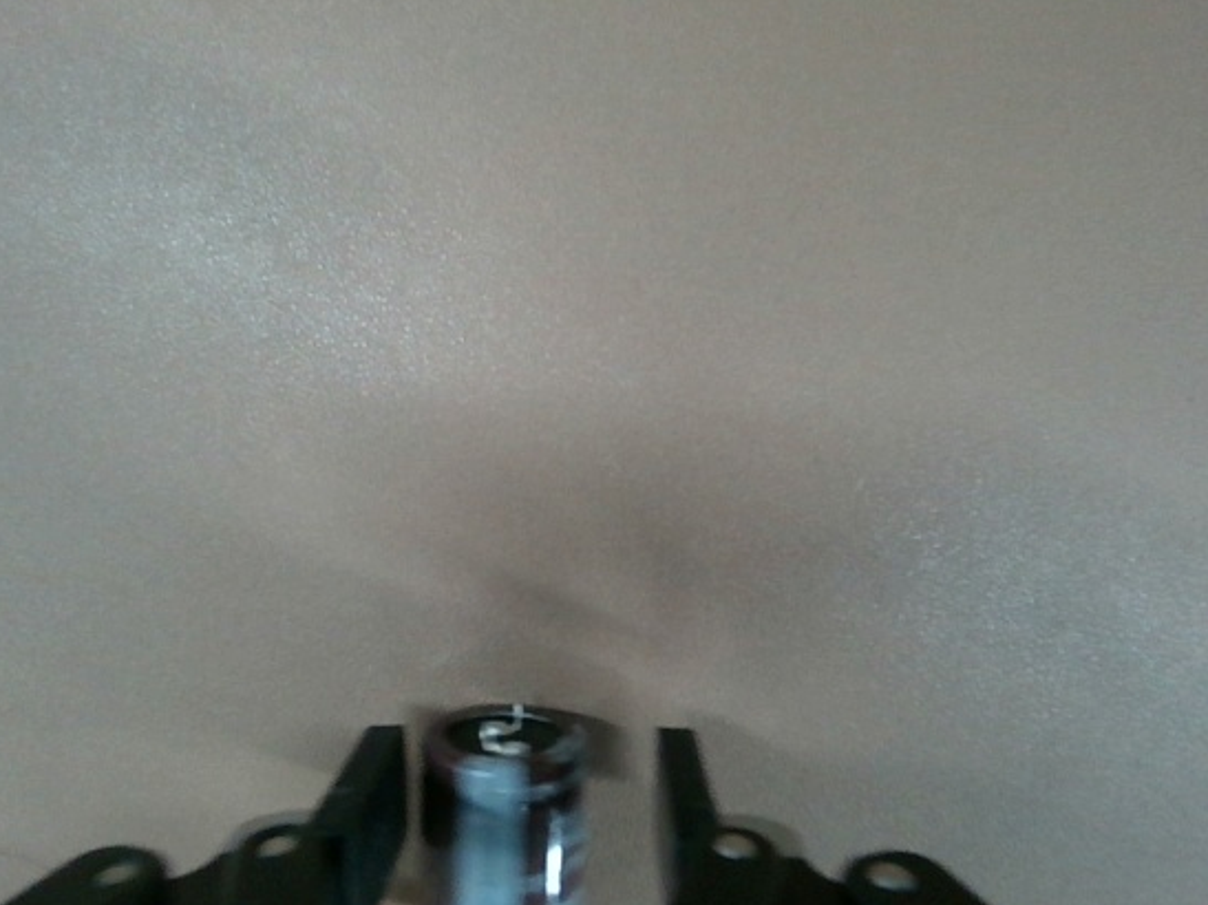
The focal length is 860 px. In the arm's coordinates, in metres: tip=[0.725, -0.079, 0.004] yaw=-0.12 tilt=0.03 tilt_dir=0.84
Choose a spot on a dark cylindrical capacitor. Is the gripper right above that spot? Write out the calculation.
Dark cylindrical capacitor: pixel (502, 767)
Going straight down, the gripper lands at: (527, 803)
Offset right in the picture: about -0.003 m
Offset up in the picture: about 0.016 m
Picture right, in the arm's axes = (cos(yaw), sin(yaw)) = (cos(-0.12), sin(-0.12)) = (0.993, -0.120)
Picture up, in the arm's axes = (-sin(yaw), cos(yaw)) = (0.120, 0.993)
Move = offset right * picture right + offset up * picture up = -0.003 * (0.993, -0.120) + 0.016 * (0.120, 0.993) = (-0.001, 0.016) m
New position = tip + move = (0.725, -0.079) + (-0.001, 0.016) = (0.724, -0.063) m
Distance to move = sqrt((-0.001)^2 + 0.016^2) = 0.016 m
Lined up (within 0.02 m)? 0.016 < 0.02, so yes
